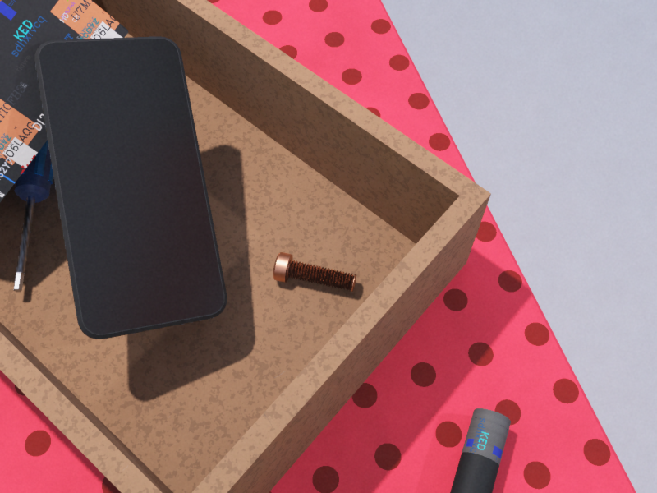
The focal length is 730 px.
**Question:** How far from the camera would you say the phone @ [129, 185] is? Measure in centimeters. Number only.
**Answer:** 34.7

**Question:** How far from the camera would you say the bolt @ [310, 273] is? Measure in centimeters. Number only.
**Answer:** 38.8

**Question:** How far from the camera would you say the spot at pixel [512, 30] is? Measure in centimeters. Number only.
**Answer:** 139.8

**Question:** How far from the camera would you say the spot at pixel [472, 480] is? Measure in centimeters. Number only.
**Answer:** 33.6

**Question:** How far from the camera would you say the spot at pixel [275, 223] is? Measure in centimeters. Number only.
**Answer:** 41.4

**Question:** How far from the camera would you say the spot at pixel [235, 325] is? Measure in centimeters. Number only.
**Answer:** 38.7

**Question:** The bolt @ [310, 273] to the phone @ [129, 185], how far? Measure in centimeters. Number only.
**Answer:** 10.4

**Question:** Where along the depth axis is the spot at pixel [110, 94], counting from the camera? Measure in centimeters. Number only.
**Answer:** 35.2

